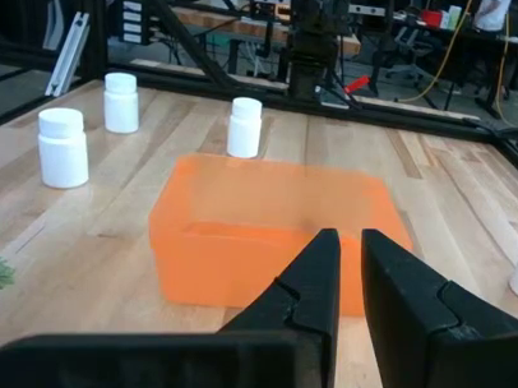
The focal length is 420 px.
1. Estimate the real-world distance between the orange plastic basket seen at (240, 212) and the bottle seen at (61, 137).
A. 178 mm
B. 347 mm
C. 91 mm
A
